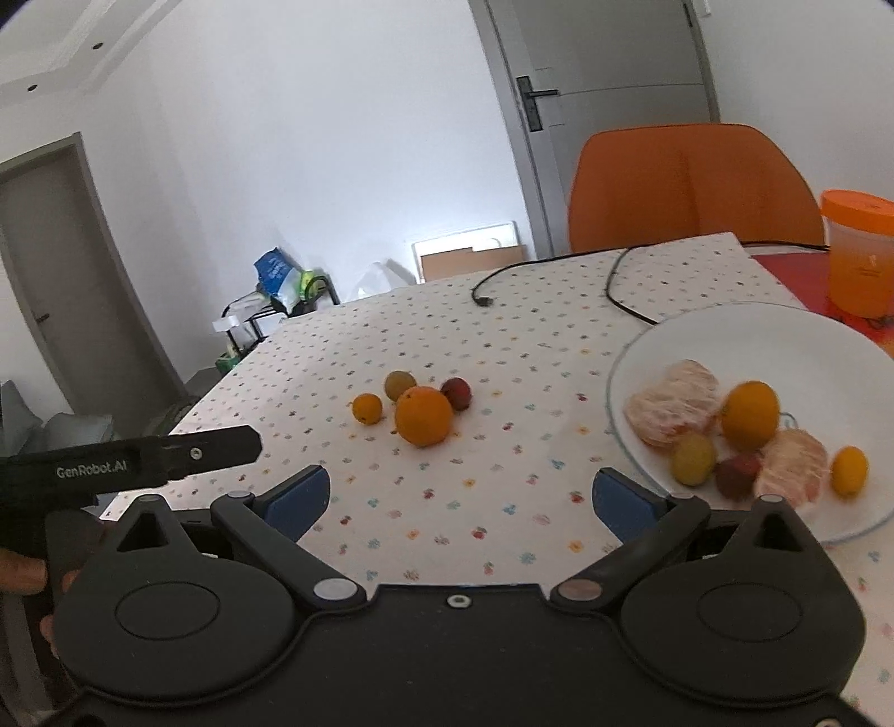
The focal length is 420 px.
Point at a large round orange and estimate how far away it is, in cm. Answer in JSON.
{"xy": [423, 415], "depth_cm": 27.0}
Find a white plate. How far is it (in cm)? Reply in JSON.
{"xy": [752, 334], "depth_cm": 24.0}
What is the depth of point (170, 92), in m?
1.442
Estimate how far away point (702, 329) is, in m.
0.255
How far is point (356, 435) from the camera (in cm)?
31.6
